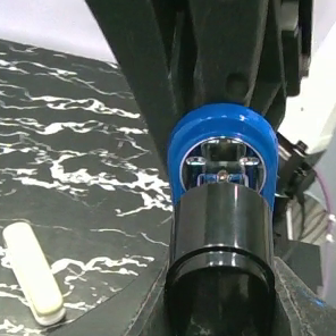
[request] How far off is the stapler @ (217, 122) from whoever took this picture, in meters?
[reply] 0.142 meters
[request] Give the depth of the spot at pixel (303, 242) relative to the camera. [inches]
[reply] 23.0 inches
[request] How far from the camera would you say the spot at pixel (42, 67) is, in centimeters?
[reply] 74.3 centimeters
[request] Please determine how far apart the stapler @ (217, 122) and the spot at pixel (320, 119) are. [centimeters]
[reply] 35.7 centimeters
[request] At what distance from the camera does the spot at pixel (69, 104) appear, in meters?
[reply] 0.695 meters
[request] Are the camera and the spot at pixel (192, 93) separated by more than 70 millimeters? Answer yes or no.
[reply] yes
